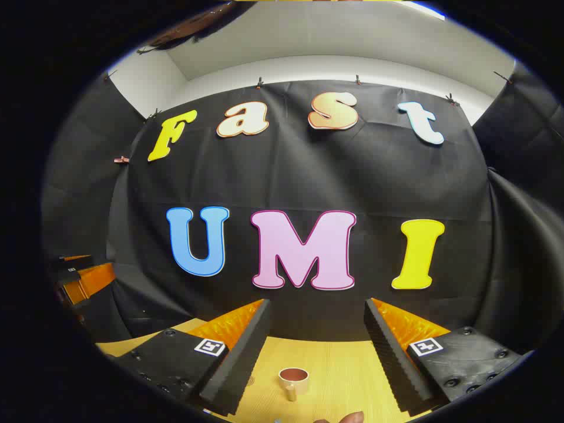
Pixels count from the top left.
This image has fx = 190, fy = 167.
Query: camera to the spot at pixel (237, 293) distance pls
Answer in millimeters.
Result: 648 mm
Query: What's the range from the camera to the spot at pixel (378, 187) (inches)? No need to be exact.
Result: 22 in
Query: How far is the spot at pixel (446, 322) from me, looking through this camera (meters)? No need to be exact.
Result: 0.42 m
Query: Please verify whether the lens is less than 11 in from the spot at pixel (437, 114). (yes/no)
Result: no
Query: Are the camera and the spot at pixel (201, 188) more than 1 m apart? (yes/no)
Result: no
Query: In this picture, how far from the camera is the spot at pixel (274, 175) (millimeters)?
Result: 643 mm
